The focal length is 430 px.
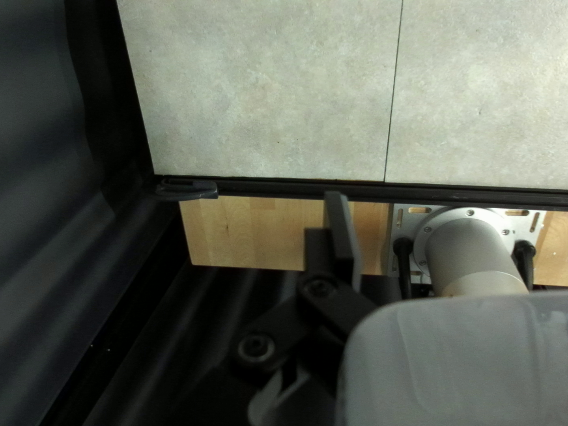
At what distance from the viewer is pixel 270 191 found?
548 millimetres

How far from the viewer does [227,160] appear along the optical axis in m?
0.545

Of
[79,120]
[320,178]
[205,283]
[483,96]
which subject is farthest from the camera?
[205,283]

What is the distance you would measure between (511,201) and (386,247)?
0.533ft

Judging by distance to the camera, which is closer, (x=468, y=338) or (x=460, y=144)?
(x=468, y=338)

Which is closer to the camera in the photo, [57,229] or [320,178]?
[320,178]

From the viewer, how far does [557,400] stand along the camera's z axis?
62 mm

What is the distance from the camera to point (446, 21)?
0.428 metres

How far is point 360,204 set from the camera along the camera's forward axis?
55.0 centimetres

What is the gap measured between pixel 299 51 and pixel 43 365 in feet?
1.987

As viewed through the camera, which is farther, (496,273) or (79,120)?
(79,120)

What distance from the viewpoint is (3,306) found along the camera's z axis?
21.77 inches

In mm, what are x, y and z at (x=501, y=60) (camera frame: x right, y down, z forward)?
(224, -157, 440)

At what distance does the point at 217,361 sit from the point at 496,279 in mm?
513

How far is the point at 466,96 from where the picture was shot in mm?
463

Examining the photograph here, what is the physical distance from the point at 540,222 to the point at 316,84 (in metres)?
0.322

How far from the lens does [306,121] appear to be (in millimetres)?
502

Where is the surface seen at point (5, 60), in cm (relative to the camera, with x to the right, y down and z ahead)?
(-31.6, -17.4, 47.9)

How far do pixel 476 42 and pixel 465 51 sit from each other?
1.2 centimetres

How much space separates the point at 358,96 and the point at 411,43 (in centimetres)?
7.5

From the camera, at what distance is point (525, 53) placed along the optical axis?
1.422ft

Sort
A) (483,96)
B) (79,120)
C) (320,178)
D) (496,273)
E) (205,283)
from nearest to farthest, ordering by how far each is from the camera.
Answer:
(496,273) → (483,96) → (320,178) → (79,120) → (205,283)

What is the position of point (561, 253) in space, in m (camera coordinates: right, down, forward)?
(0.355, 0.051, 0.545)
